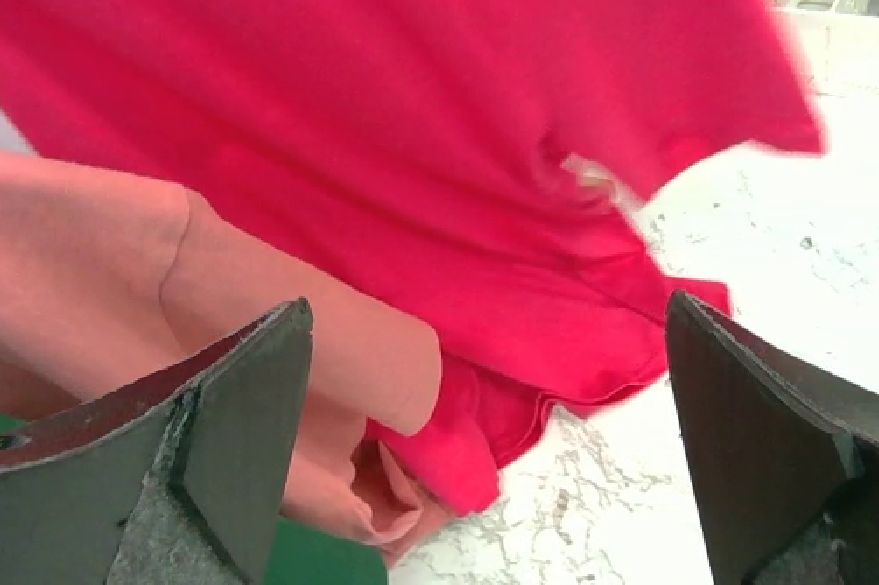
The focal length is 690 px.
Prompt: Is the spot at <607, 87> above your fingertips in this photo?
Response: Yes.

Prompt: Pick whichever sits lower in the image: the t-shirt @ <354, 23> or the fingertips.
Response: The fingertips are lower in the image.

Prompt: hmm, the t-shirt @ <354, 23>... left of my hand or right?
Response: Left, I think.

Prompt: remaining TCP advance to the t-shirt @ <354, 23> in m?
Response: Approx. 0.220 metres.

